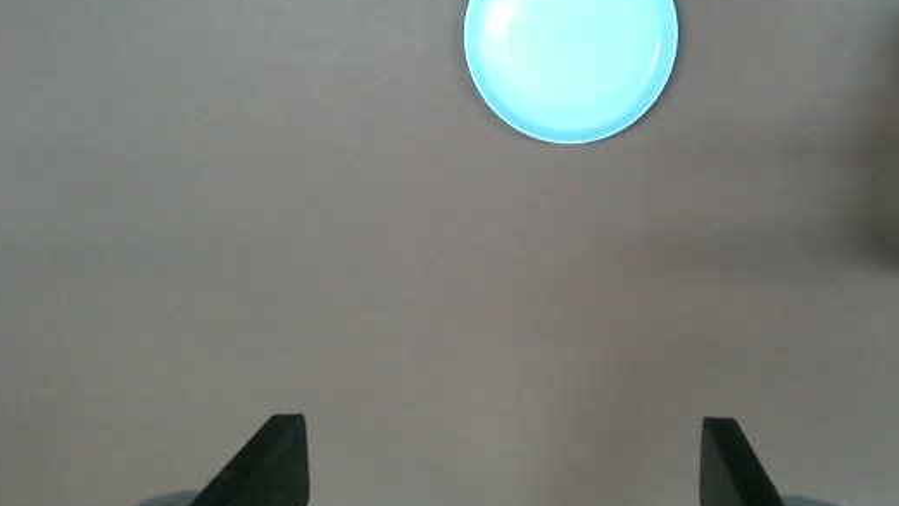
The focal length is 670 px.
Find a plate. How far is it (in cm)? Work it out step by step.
Position in the image: (572, 18)
Edge pixels: (465, 34), (677, 34)
Apparent size = 677 - 465 = 212 px
True size ≈ 18.5 cm
Depth = focal length · true size / apparent size = 670 · 18.5 / 212 = 58.5 cm
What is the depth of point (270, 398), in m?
0.686
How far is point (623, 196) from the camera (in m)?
0.624
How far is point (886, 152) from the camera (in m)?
0.604
